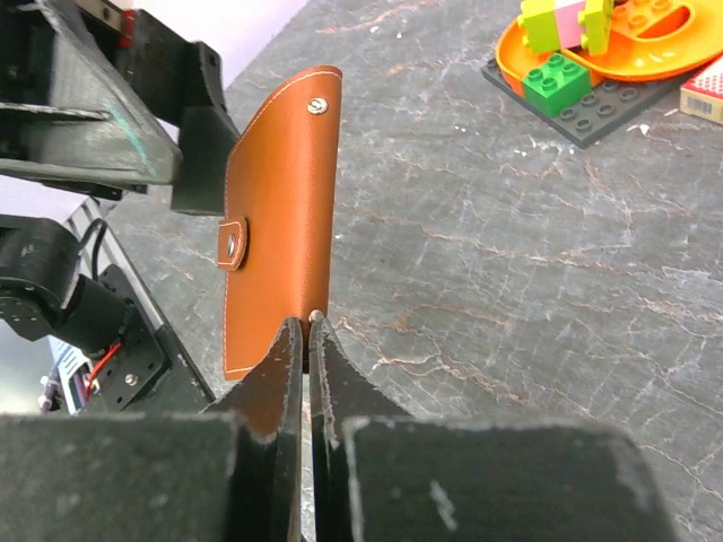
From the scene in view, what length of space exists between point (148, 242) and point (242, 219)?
1.345ft

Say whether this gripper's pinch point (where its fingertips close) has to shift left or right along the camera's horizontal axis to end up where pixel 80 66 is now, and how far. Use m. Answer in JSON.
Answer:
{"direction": "left", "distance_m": 0.089}

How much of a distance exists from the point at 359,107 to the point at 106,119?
1.127 feet

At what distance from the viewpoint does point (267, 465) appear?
44mm

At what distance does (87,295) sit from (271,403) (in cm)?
40.9

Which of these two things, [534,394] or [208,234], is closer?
[534,394]

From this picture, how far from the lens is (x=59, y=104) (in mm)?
176

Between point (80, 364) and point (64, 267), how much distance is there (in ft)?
0.44

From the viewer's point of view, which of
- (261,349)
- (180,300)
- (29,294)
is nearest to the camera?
(261,349)

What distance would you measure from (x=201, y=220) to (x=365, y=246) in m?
0.22

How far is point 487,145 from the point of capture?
1.254 ft

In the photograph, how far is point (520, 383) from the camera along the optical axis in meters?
0.28

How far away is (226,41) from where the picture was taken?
0.70m

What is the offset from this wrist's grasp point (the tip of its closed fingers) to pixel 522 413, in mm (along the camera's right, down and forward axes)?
(102, 59, 121)

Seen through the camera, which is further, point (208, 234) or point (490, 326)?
point (208, 234)

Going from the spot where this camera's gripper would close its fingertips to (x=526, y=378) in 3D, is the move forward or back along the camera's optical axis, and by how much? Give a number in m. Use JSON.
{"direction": "forward", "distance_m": 0.129}

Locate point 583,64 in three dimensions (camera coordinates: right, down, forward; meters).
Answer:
(0.147, -0.138, 0.341)

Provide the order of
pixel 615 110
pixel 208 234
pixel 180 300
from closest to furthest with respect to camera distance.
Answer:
pixel 615 110
pixel 180 300
pixel 208 234

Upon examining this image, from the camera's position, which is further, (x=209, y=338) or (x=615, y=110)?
(x=209, y=338)

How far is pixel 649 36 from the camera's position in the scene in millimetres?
335

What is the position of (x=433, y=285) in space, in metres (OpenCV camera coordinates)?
(0.048, 0.010, 0.337)

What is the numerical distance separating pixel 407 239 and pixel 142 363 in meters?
0.26

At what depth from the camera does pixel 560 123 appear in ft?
1.15

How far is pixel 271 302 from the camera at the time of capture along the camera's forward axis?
160 mm

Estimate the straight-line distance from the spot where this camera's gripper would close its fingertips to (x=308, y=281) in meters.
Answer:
0.01

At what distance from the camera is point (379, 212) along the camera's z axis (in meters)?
0.40

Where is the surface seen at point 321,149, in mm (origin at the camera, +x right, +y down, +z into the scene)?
(-13, -40, 159)
